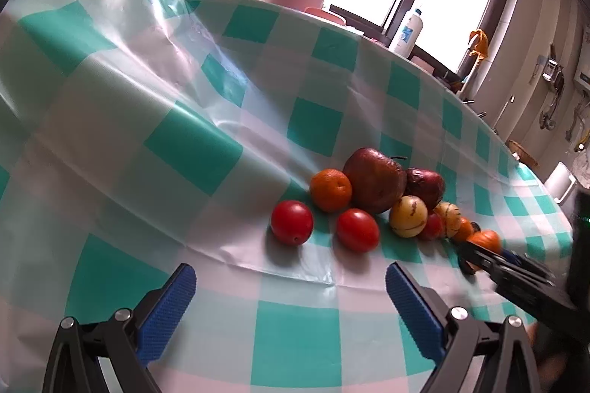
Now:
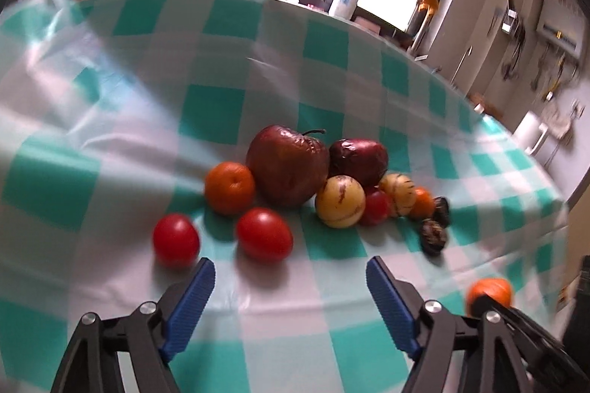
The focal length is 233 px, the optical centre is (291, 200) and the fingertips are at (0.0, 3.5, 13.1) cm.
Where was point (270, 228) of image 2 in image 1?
[367, 225]
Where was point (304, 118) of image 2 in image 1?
[384, 145]
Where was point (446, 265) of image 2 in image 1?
[477, 284]
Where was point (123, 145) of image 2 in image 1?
[249, 134]
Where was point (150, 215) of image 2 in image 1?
[269, 198]
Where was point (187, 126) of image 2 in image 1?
[294, 133]
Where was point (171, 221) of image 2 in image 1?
[291, 205]
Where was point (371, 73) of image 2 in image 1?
[434, 115]
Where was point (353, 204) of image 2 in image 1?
[420, 219]
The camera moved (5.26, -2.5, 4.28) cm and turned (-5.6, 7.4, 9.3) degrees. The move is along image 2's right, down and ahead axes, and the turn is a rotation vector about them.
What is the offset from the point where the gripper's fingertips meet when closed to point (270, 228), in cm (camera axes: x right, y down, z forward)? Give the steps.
Same point in image 1: (367, 225)
Lens distortion: small
Corrected for the turn = (367, 225) rotated by (5.6, -7.4, -9.3) degrees = (336, 192)
Disparity in x = 336 - 270 = 66 px
Pixels from centre = 336 - 291 = 45 px
Depth = (focal length * move right - pixels from centre * move ahead) / disparity = (233 * 5.26 - 45 * 4.28) / 66 = (1225.58 - 192.6) / 66 = 1032.98 / 66 = 15.7 cm
Right of the camera = (x - centre x) * depth / focal length = (270 - 291) * 15.7 / 233 = -1.4 cm
Down from the camera = (y - centre y) * depth / focal length = (228 - 200) * 15.7 / 233 = 1.9 cm
Offset = (right, down, depth) - fingertips = (-1.4, 1.9, 15.7) - (0.0, 3.5, 13.1) = (-1.4, -1.6, 2.6) cm
Would the fingertips close on that exact spot? no
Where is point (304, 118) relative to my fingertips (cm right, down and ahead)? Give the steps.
Same point in image 1: (384, 145)
Lens distortion: too large to triangulate
Estimated depth ≈ 22.9 cm
Right of the camera ≈ 1.4 cm
Down from the camera ≈ -8.5 cm
Offset = (right, down, depth) - fingertips = (1.4, -8.5, 22.9) - (0.0, 3.5, 13.1) = (1.4, -12.0, 9.8) cm
Would the fingertips close on that exact spot? no
